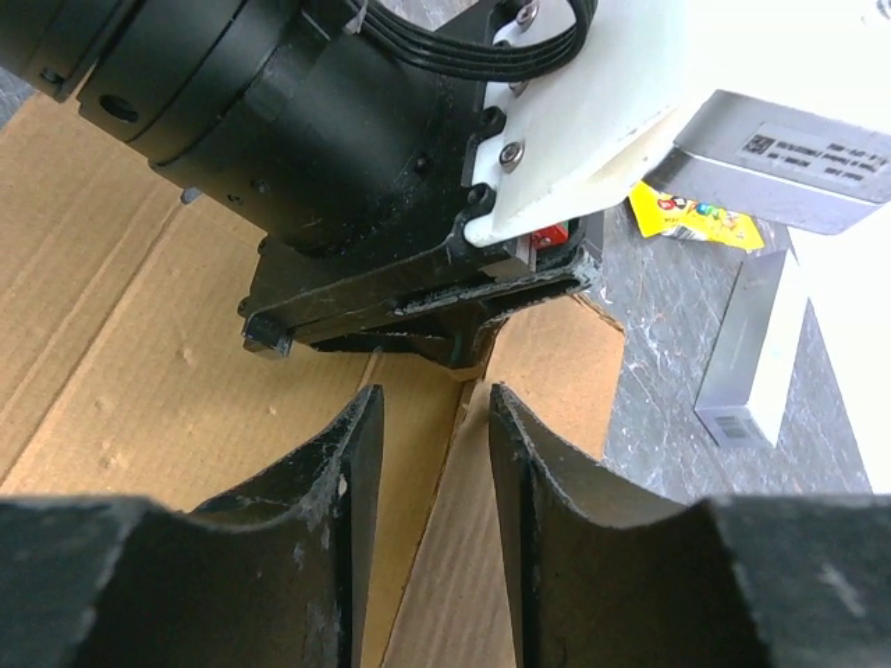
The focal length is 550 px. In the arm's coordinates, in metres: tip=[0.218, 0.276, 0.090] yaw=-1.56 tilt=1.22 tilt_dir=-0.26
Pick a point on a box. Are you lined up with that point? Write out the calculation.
Box: at (741, 402)
Going straight down, the gripper lands at: (315, 422)
Offset right in the image ≈ 0.281 m
Offset up in the image ≈ 0.022 m
Image right, in the arm's axes = (cos(yaw), sin(yaw)) = (cos(-1.56), sin(-1.56)) = (0.011, -1.000)
Image up, in the arm's axes = (-sin(yaw), cos(yaw)) = (1.000, 0.011)
Move = offset right × image right + offset up × image up = 0.281 × (0.011, -1.000) + 0.022 × (1.000, 0.011) = (0.025, -0.281) m
New position = tip + move = (0.218, 0.276) + (0.025, -0.281) = (0.243, -0.005) m
Distance to move = √(0.025² + (-0.281)²) = 0.282 m
Lined up (within 0.02 m)? 0.282 ≥ 0.02, so no
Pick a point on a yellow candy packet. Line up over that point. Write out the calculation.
Yellow candy packet: at (663, 215)
Going straight down, the gripper lands at: (315, 422)
Offset right in the image ≈ 0.218 m
Offset up in the image ≈ 0.139 m
Image right, in the arm's axes = (cos(yaw), sin(yaw)) = (cos(-1.56), sin(-1.56)) = (0.011, -1.000)
Image up, in the arm's axes = (-sin(yaw), cos(yaw)) = (1.000, 0.011)
Move = offset right × image right + offset up × image up = 0.218 × (0.011, -1.000) + 0.139 × (1.000, 0.011) = (0.141, -0.216) m
New position = tip + move = (0.218, 0.276) + (0.141, -0.216) = (0.359, 0.060) m
Distance to move = √(0.141² + (-0.216)²) = 0.258 m
Lined up to begin with (within 0.02 m)? 0.258 ≥ 0.02, so no
